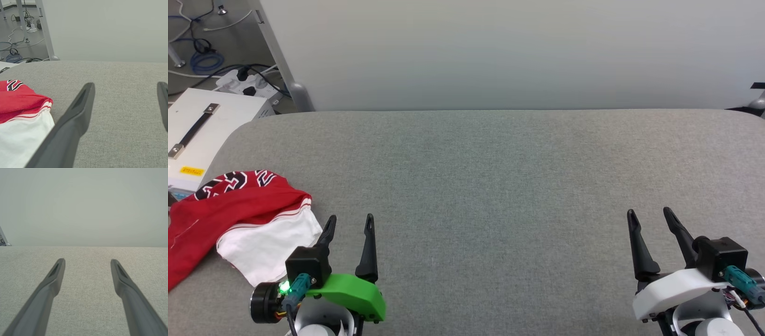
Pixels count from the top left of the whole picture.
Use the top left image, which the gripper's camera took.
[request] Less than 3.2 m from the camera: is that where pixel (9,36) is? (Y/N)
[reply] Y
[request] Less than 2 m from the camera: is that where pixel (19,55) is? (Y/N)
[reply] Y
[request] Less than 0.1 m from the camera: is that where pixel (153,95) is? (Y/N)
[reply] N
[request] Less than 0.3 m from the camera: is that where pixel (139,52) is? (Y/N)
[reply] N
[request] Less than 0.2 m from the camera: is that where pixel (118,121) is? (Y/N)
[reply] N
